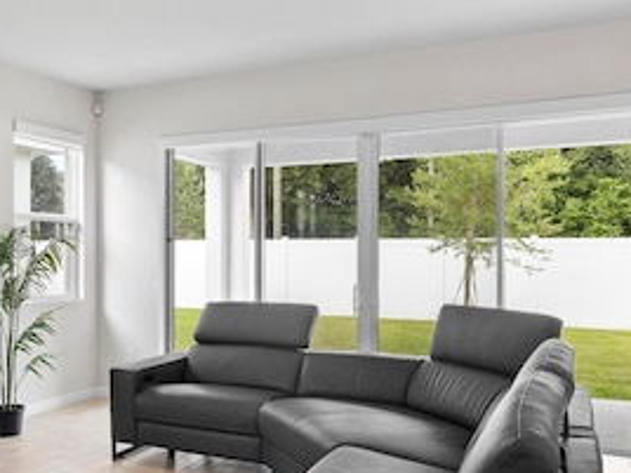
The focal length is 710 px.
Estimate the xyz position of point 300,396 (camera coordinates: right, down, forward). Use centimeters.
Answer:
(-11, 97, 429)

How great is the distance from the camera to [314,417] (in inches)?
146

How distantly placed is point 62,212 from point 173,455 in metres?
2.58

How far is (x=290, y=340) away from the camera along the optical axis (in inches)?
182

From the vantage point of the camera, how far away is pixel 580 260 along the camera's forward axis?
16.9 ft

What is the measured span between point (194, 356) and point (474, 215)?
2.17m

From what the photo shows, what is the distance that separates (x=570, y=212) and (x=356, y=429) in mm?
2462

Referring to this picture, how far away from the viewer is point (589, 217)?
16.8ft

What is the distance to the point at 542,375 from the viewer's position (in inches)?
77.8

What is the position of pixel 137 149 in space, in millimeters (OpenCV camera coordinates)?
(-1558, -757, 6024)

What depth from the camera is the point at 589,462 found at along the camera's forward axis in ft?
7.04

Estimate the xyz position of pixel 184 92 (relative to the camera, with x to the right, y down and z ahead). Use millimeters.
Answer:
(-1115, -1205, 5892)

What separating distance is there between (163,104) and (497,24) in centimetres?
271

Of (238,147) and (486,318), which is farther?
(238,147)

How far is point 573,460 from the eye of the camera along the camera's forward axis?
2145mm

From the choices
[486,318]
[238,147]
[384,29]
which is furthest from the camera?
[238,147]

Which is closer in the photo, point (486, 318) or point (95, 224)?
point (486, 318)

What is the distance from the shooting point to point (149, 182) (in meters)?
6.00

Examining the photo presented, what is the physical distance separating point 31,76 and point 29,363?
89.1 inches

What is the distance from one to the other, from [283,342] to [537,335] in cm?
158

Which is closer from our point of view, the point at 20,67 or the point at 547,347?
the point at 547,347

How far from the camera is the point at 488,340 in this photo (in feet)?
12.7

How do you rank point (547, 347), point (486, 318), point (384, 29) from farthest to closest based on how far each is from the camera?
point (384, 29)
point (486, 318)
point (547, 347)
